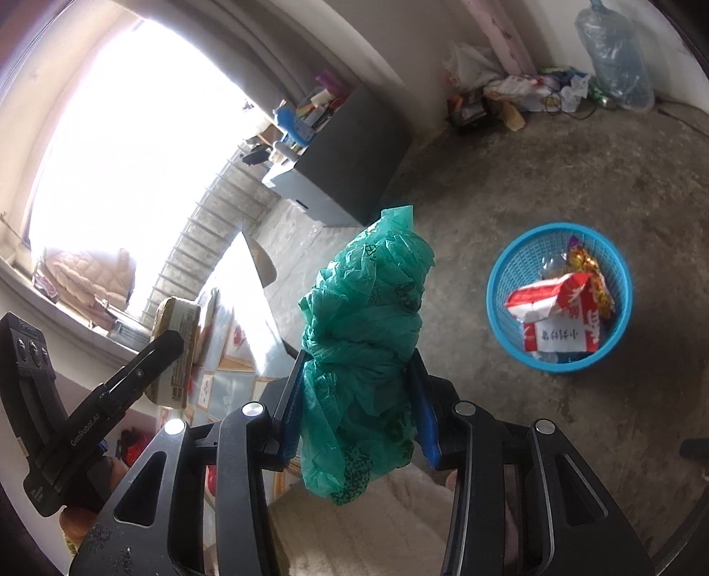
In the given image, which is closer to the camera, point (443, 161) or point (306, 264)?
point (443, 161)

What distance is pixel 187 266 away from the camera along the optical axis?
6.864 feet

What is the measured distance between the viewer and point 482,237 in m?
0.717

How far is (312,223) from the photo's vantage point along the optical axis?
4.855 ft

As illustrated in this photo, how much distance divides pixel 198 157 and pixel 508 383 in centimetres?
245.1

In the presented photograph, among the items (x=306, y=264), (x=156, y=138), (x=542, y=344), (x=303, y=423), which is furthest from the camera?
(x=156, y=138)

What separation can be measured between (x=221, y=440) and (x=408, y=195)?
3.551 feet

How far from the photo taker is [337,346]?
9.6 cm

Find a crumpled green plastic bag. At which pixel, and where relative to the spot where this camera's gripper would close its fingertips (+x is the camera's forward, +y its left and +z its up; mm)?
[364,354], offset (-33, 1, 14)

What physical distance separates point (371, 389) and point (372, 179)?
113.1 centimetres

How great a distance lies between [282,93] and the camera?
3.449 ft

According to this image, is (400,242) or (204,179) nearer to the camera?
(400,242)

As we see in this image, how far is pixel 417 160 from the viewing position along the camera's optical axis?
110.0 centimetres

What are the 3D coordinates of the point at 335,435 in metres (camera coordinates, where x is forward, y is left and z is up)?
(0.088, 0.010, -0.052)

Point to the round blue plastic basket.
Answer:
(509, 275)

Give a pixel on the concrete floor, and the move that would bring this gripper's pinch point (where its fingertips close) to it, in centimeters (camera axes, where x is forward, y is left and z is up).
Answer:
[576, 154], offset (44.7, -67.5, 47.1)

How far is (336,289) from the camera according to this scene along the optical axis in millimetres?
98

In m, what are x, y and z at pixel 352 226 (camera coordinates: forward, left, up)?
(1.165, 0.046, 0.288)

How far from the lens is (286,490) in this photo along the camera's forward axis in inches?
7.11

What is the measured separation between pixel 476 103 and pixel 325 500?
1.204m
